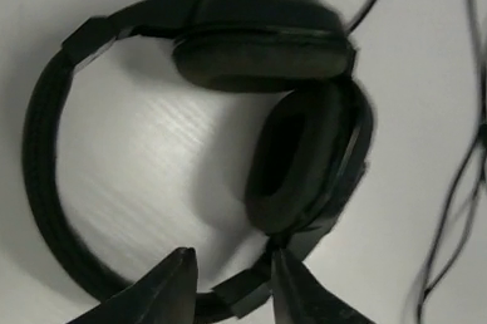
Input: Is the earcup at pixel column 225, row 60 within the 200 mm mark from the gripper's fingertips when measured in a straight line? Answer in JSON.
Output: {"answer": true}
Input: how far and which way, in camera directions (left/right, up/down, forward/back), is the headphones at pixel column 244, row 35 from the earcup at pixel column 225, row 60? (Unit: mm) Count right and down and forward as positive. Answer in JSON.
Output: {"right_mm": 9, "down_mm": -10, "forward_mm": -5}
